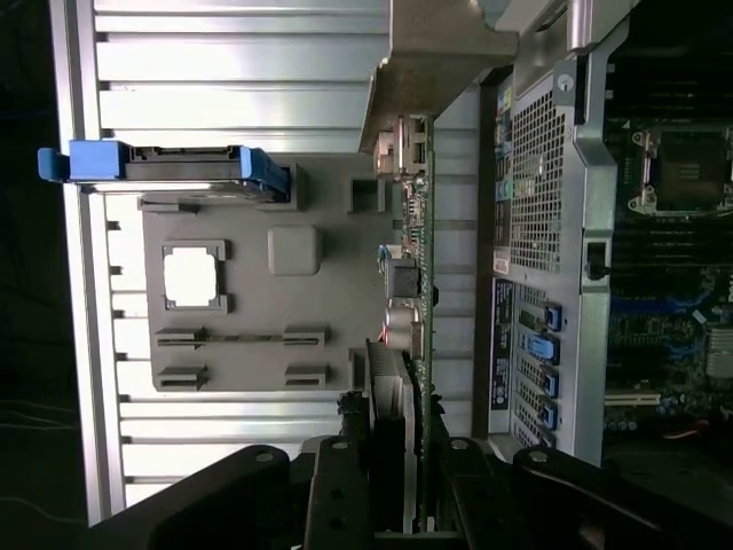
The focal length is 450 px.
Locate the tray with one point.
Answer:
(331, 288)

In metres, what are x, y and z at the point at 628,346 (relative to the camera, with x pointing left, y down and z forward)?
(-0.234, 0.059, 0.398)

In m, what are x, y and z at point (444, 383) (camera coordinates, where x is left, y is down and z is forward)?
(-0.074, 0.095, 0.419)

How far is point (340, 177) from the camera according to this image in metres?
0.391

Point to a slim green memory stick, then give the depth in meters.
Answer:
(241, 336), 0.401 meters

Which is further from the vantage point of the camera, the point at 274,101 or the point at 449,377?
the point at 449,377

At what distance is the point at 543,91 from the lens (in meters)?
0.284

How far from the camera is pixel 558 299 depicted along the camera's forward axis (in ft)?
0.880

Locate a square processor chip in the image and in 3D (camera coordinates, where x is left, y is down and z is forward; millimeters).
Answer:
[191, 279], at (148, -1, 383)

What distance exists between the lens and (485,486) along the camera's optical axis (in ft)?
0.290

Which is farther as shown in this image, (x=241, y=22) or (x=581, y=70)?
(x=241, y=22)

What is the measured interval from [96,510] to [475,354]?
391 millimetres

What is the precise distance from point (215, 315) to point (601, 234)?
0.307 metres

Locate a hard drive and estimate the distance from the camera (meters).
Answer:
[173,166], 0.243 meters

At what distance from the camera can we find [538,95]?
292 millimetres

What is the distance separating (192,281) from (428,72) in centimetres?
33.1

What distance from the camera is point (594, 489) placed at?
0.088 m

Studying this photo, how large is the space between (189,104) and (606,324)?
14.37 inches

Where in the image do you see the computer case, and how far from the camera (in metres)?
[538,171], 0.294 metres

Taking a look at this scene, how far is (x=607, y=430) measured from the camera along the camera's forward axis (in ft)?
1.316

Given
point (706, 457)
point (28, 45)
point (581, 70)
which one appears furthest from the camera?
point (28, 45)

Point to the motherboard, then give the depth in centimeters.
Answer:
(676, 288), 39.2 centimeters

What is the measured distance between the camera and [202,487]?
8.7 centimetres
